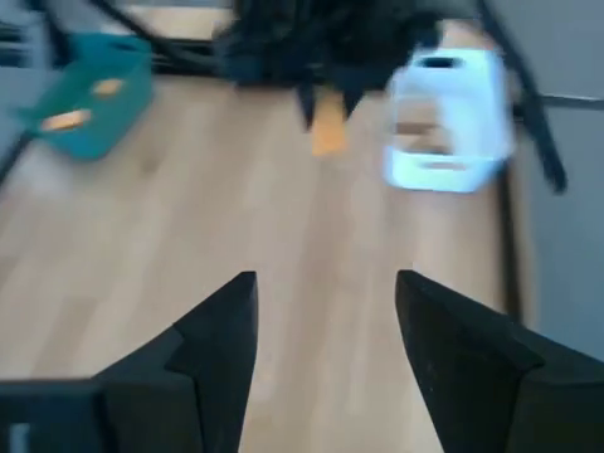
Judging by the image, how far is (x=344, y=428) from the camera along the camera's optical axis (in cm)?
42.2

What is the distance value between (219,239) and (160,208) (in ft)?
0.341

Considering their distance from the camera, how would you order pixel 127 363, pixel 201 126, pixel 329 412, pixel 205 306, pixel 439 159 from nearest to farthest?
pixel 127 363
pixel 205 306
pixel 329 412
pixel 439 159
pixel 201 126

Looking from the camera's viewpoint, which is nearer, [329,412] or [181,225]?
[329,412]

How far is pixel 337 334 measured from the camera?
471mm

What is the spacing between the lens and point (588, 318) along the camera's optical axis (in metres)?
1.244

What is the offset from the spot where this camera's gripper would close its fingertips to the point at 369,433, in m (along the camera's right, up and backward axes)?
(0.062, -0.195, -0.309)

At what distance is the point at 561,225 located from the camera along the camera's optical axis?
4.583 feet

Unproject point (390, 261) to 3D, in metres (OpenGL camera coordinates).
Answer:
(0.111, -0.043, -0.512)

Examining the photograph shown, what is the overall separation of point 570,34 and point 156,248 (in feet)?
7.079

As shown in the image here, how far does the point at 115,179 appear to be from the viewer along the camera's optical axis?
0.596m

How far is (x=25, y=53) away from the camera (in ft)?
2.404

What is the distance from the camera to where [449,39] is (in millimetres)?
703

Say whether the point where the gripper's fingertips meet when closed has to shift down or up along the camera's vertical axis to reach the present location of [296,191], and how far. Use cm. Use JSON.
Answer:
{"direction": "up", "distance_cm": 6.6}

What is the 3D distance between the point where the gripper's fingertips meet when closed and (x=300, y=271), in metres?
0.403

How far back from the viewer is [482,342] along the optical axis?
0.068 m

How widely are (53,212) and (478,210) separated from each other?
59.2cm

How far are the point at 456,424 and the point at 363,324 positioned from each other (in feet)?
1.337

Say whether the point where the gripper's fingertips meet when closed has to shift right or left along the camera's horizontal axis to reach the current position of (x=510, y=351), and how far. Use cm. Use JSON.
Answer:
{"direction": "right", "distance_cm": 2.5}

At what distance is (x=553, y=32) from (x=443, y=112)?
1.758 metres

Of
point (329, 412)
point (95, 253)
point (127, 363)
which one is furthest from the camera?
point (95, 253)

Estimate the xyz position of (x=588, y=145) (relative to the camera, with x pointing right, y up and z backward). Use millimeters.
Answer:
(1086, 308, -1556)

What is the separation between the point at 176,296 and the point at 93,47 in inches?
17.63

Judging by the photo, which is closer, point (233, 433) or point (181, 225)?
point (233, 433)

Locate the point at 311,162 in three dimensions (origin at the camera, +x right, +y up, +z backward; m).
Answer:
(0.013, 0.093, -0.593)

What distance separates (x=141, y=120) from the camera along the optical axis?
0.653 m
